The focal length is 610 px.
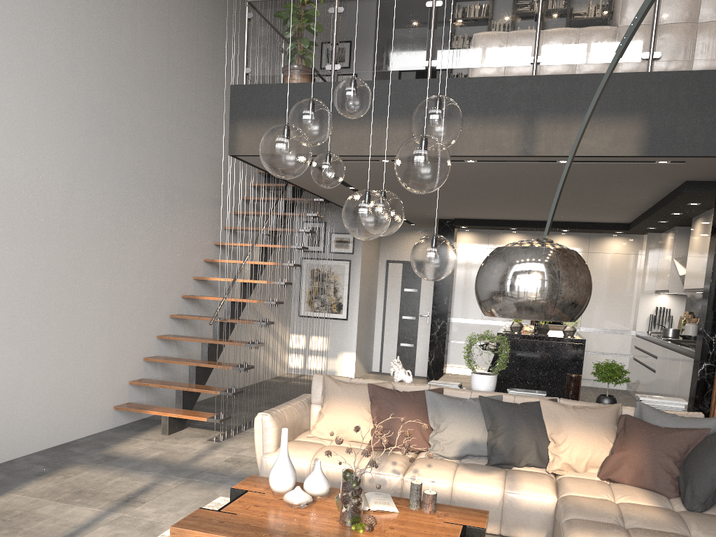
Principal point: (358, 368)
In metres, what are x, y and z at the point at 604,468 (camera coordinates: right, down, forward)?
(1.64, 0.67, 4.08)

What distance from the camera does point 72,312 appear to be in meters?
5.44

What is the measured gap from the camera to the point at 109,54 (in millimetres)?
5586

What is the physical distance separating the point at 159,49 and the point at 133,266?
7.37 ft

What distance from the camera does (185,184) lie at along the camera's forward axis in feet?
22.9

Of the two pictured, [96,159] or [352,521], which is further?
[96,159]

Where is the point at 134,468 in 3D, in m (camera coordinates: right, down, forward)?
(-1.80, 0.80, 4.92)

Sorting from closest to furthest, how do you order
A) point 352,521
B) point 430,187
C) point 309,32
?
point 430,187, point 352,521, point 309,32

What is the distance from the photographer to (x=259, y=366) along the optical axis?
938cm

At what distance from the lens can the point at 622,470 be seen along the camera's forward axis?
13.0 ft

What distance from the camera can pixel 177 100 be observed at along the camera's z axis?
6667 mm

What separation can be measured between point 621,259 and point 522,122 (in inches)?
197

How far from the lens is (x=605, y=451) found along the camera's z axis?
4155 mm

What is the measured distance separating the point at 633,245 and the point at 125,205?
698 centimetres

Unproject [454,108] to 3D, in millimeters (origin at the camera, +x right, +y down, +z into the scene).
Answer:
(431, -1167, 2745)

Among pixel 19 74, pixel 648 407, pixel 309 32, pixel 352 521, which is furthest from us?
pixel 309 32

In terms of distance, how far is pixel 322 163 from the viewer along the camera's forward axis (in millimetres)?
3204

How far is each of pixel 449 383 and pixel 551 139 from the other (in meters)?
2.07

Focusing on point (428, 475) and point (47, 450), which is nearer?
point (428, 475)

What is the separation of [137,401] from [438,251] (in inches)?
176

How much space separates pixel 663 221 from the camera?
734cm

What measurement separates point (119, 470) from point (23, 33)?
11.3ft

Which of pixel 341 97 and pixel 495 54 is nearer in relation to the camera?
pixel 341 97
